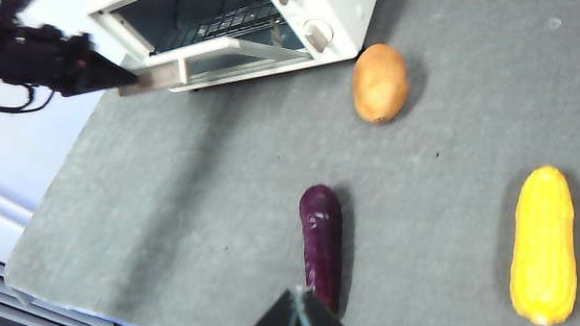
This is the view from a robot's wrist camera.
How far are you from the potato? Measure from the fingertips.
0.411 metres
